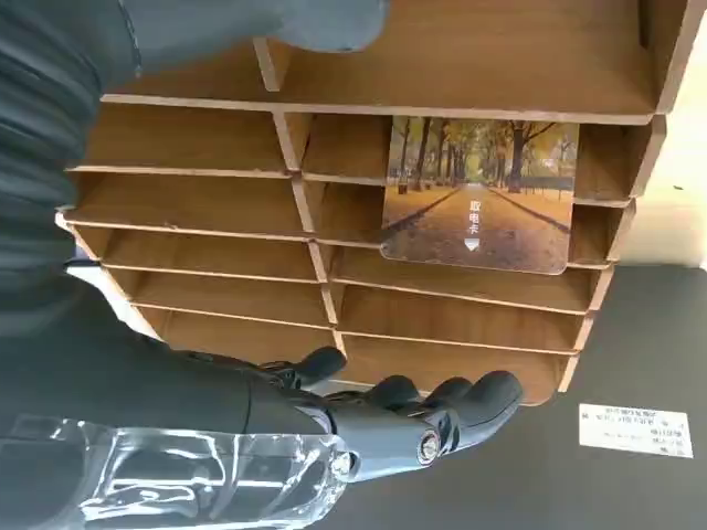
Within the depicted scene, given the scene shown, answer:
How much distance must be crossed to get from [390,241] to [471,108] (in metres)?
0.045

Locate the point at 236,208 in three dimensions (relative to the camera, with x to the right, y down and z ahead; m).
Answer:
(-0.042, -0.021, 0.179)

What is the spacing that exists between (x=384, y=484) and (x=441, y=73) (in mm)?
280

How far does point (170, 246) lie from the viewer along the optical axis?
8.38 inches

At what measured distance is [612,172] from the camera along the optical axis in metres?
0.126

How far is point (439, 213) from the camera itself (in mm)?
136

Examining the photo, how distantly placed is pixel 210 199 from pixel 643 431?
289 millimetres

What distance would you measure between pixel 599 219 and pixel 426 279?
0.206 feet

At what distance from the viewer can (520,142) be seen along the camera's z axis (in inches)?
5.13

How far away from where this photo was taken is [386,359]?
0.229m

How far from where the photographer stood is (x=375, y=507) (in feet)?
1.021

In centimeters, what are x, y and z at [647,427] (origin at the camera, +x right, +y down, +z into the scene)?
(18.7, 10.4, 28.5)

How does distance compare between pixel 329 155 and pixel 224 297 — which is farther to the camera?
pixel 224 297

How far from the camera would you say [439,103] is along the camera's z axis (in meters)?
0.116

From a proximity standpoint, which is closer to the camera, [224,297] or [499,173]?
[499,173]

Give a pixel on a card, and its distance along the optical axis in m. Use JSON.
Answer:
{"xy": [481, 197], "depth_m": 0.133}

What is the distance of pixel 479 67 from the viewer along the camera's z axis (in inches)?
4.63

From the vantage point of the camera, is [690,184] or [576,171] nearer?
[576,171]
